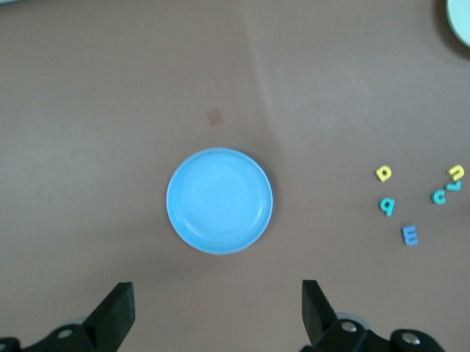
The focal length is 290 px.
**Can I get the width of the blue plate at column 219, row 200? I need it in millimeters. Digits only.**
200

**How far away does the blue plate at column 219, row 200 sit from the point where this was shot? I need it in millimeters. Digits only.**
548

